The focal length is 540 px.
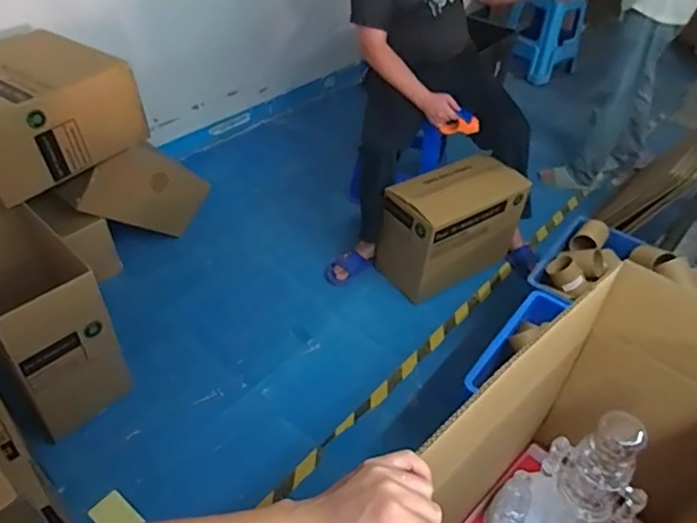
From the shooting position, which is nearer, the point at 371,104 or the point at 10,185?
the point at 10,185

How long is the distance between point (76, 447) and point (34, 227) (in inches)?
24.72

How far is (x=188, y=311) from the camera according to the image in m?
1.802

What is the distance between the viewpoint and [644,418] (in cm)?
77.3

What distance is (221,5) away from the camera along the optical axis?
2.258 meters

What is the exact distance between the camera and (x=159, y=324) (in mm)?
1736

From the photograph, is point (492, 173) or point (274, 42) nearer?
point (492, 173)

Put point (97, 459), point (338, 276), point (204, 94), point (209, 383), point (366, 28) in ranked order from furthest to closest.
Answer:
point (204, 94), point (338, 276), point (366, 28), point (209, 383), point (97, 459)

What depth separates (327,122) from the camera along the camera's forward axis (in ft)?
8.849

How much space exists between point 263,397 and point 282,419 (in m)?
0.096

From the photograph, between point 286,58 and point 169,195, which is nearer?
point 169,195

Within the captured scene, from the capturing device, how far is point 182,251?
2.024m

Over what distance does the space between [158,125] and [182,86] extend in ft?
0.651

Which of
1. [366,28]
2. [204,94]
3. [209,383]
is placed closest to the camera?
[209,383]

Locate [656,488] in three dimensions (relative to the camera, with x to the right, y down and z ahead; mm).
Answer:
(464, 344, 803)

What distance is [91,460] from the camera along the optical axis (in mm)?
1419

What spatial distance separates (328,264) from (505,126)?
81.7 cm

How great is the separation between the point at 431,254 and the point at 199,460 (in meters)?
0.926

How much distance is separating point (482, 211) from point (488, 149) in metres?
0.373

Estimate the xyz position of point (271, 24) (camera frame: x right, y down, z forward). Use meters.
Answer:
(-0.348, -1.063, 2.444)

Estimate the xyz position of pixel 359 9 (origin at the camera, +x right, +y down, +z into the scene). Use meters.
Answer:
(0.035, -0.832, 1.799)

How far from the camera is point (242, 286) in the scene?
6.310ft

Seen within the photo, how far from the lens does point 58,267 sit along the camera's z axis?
158.9 centimetres
